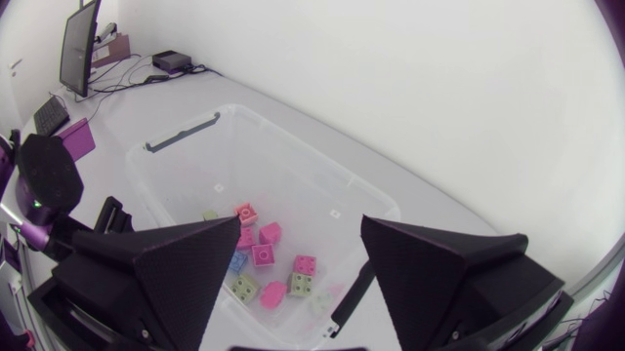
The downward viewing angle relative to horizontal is 44 degrees.
